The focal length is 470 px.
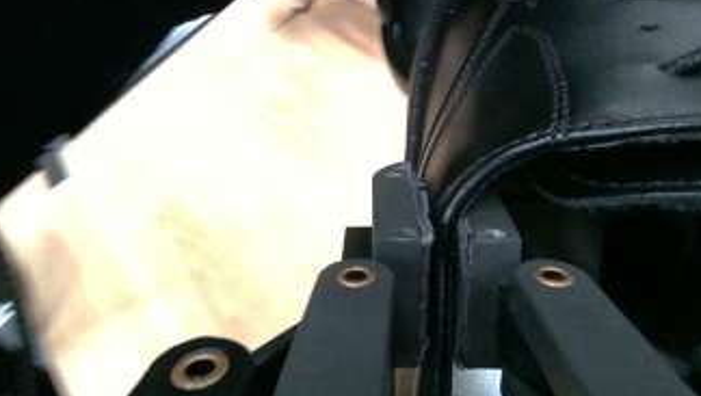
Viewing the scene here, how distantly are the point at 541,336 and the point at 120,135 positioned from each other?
18.35 inches

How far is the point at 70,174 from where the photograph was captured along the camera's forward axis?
0.452 metres

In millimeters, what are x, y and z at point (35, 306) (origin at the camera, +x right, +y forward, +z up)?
(-254, 405, -87)

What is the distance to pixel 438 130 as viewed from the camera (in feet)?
0.361

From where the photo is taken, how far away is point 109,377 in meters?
0.359

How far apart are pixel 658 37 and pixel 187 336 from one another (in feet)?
1.135

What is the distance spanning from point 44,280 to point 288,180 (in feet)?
0.733

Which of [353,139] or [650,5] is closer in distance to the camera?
[650,5]

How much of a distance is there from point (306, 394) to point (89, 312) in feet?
1.291

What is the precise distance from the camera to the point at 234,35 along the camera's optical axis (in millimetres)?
462

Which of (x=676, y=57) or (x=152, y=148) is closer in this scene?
(x=676, y=57)

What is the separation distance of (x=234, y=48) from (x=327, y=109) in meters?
0.131

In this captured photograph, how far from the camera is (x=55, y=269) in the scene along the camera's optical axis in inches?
16.30

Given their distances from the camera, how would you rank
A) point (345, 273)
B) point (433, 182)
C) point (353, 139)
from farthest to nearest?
point (353, 139), point (433, 182), point (345, 273)

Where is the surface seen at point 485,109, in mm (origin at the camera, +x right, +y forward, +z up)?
(27, 91, 18)

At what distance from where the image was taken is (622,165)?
78mm

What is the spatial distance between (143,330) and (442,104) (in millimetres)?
327

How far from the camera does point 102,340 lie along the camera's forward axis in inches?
14.66

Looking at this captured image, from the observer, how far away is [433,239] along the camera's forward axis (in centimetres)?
8.4

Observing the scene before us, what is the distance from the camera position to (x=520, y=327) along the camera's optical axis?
0.221 feet

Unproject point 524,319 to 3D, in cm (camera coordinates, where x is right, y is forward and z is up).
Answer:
(2.5, 6.7, -1.7)

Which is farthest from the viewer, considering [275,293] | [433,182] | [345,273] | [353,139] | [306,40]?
[306,40]

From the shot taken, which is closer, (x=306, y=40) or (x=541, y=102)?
(x=541, y=102)
